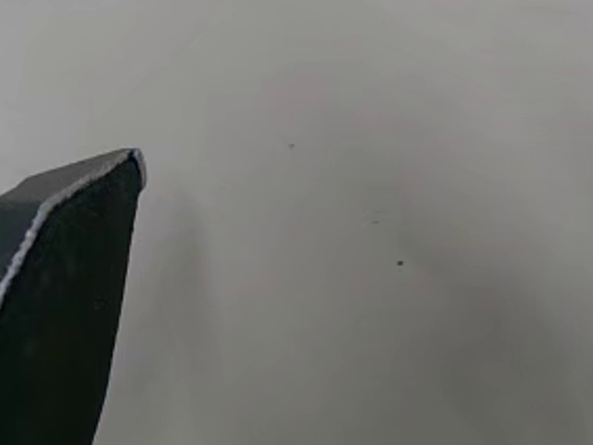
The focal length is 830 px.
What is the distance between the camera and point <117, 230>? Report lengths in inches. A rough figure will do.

4

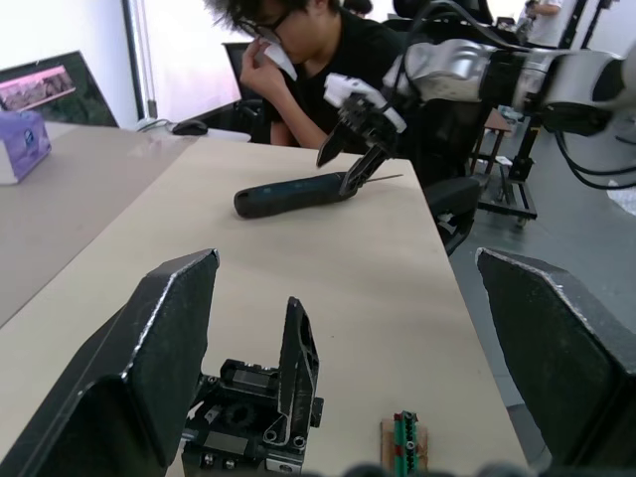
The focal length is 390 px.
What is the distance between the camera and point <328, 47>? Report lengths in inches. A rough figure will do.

35

